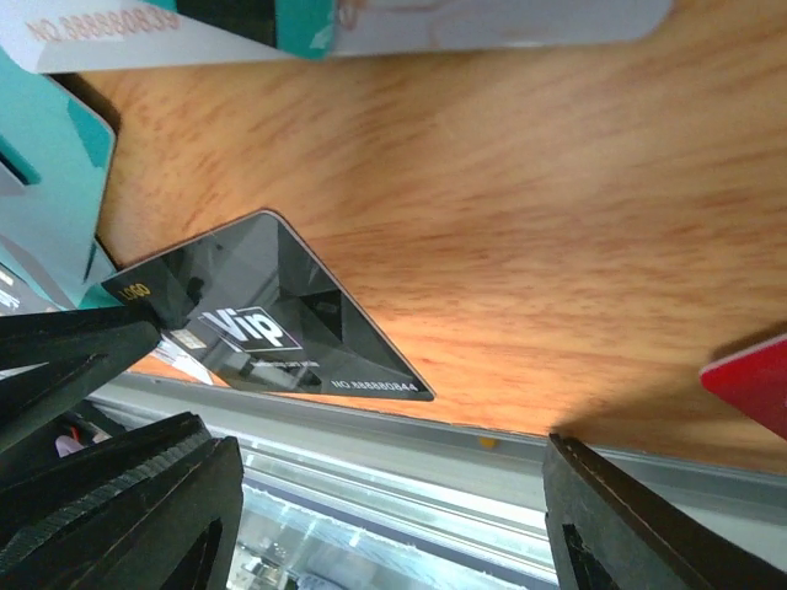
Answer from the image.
(1) Suppose the red card at column 750, row 377 and the black VIP card at column 241, row 295 trade spots. Would the red card at column 750, row 377 then be the one farther right in the image?
Solution: no
(2) Moving a pointer rightward across the image, is the red card at column 750, row 377 reached after the black VIP card at column 241, row 295?
Solution: yes
(3) If a grayscale depth render shows close things white and distant things black, which would be whiter, the black VIP card at column 241, row 295 or the red card at column 750, row 377?
Solution: the red card
